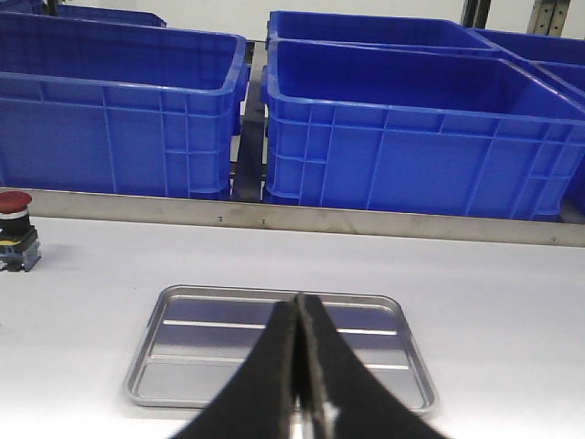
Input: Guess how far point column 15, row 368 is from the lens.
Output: It's about 35.1 centimetres away.
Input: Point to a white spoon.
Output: No white spoon in view, so I can't say.
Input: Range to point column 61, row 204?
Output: Maybe 58.1 centimetres.
